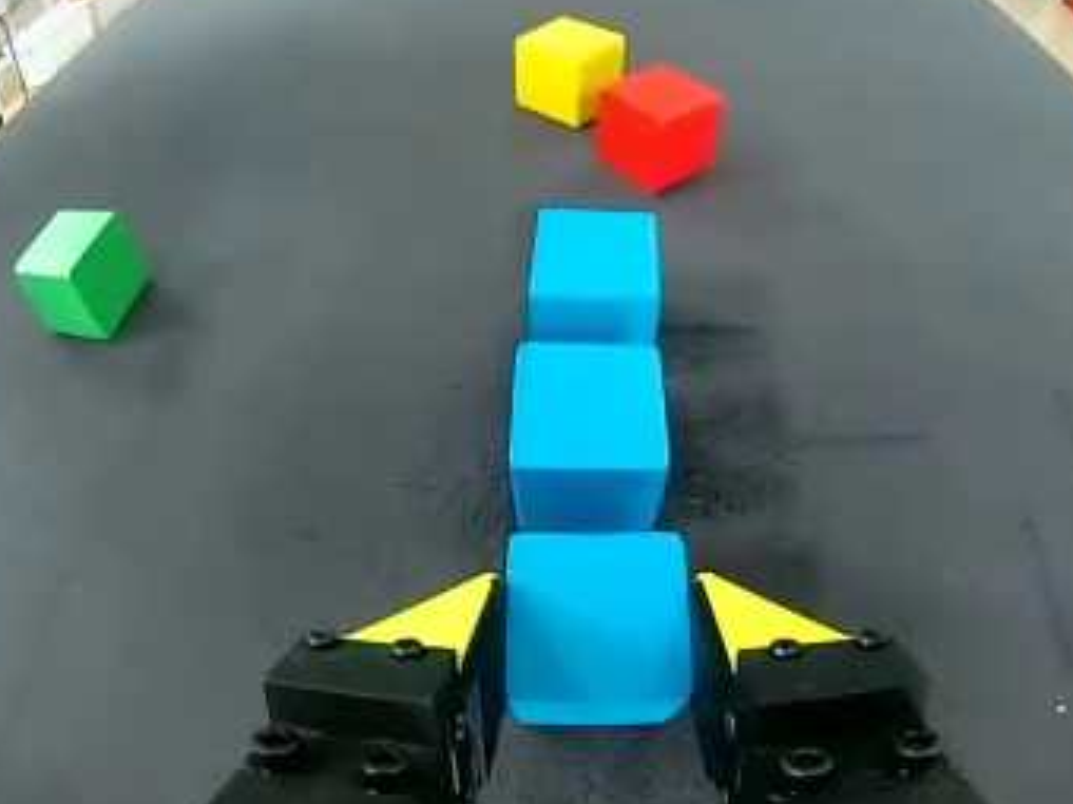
Someone directly in front of the camera, looking back at it, wants to face the green cube at (83,267). Should they turn left or right?

Right.

If a photographer sorted just the yellow cube at (571,61) and the green cube at (83,267) into near and far layers, would the yellow cube at (571,61) go in the foreground or the background?

The background.

Which half of the picture would contain the green cube at (83,267), left or right, after a flip that keeps the left and right edges where they are?

Left.

Rotate this image 180 degrees: would the green cube at (83,267) then appear lower than the red cube at (659,118)?

No.

